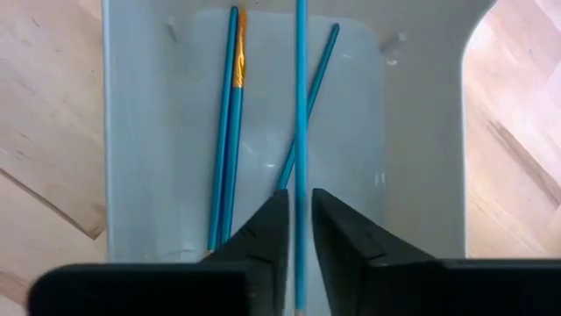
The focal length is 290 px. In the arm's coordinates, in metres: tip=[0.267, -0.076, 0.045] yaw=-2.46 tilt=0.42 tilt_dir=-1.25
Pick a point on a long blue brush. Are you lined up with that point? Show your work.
Long blue brush: at (320, 71)
Spot straight below the gripper: (280, 193)
Offset right in the image ≈ 0.024 m
Offset up in the image ≈ 0.072 m
Image right, in the arm's axes = (cos(yaw), sin(yaw)) = (cos(-2.46), sin(-2.46)) = (-0.777, -0.630)
Image up, in the arm's axes = (-sin(yaw), cos(yaw)) = (0.630, -0.777)
Move = offset right * image right + offset up * image up = 0.024 * (-0.777, -0.630) + 0.072 * (0.630, -0.777) = (0.027, -0.071) m
Target = tip + move = (0.267, -0.076) + (0.027, -0.071) = (0.294, -0.147) m
Distance to move = sqrt(0.027^2 + (-0.071)^2) = 0.076 m
Lined up (within 0.02 m)? 0.076 >= 0.02, so no
